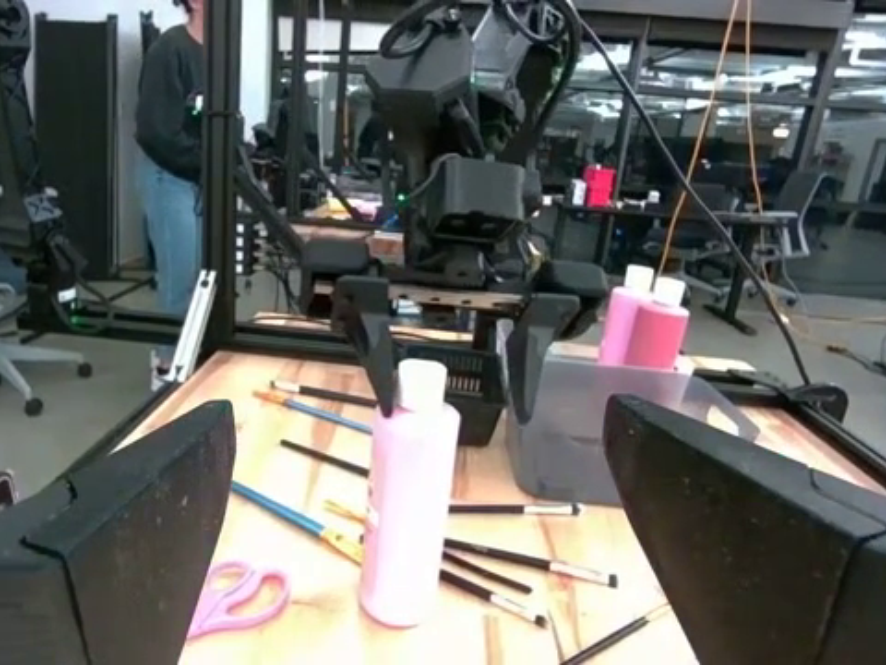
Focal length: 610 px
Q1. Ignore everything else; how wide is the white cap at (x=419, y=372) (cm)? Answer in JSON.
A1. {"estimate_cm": 2.6}

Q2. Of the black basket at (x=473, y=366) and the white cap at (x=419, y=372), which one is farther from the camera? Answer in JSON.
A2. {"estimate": "black basket"}

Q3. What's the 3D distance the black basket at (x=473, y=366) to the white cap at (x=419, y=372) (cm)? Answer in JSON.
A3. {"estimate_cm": 40.7}

